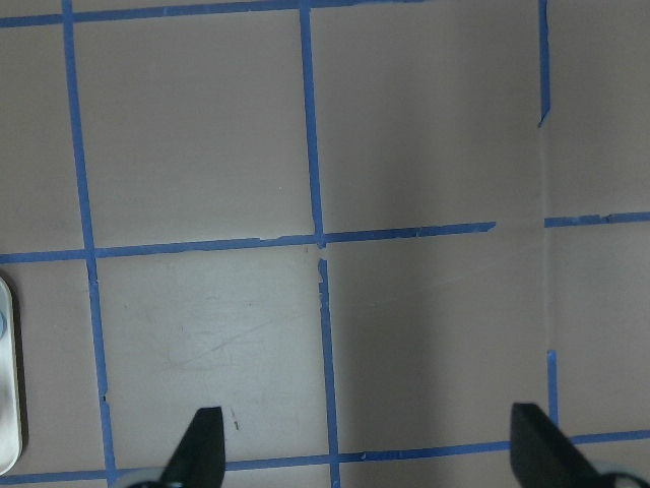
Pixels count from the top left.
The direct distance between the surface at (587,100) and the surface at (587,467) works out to 47.8 centimeters.
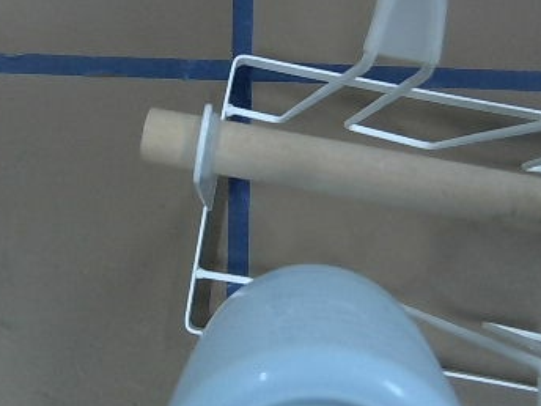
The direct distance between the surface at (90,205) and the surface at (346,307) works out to 21.3 centimeters.
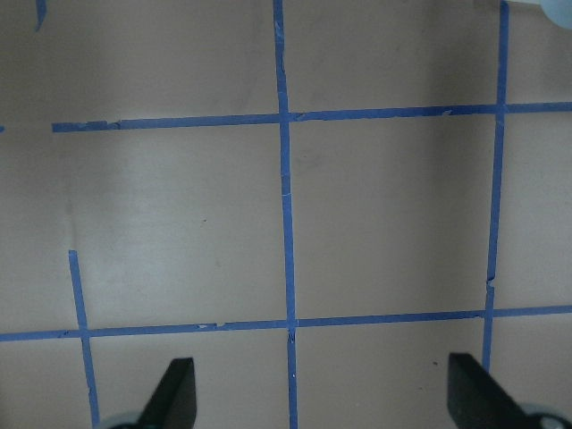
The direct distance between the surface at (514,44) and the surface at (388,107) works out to 14.8 centimeters.
